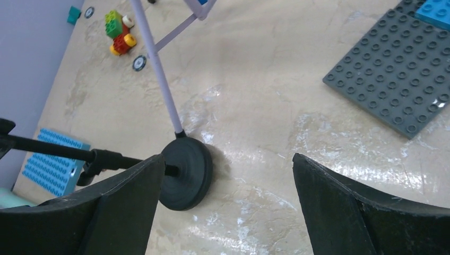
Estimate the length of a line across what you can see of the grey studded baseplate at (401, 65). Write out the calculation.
Physical size ≈ 12.9 cm
Endpoints: (370, 113), (428, 25)
Size in the image = √((428 − 370)² + (113 − 25)²) = 105 px
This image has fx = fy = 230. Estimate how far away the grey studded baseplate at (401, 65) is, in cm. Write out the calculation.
Depth = focal length × physical size / size in the image = 230 × 12.9 / 105 = 28.3 cm
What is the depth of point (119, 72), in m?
0.550
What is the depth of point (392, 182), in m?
0.270
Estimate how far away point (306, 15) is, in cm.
37.7
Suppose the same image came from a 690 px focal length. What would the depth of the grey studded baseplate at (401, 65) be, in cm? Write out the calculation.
Depth = focal length × physical size / size in the image = 690 × 12.9 / 105 = 84.8 cm
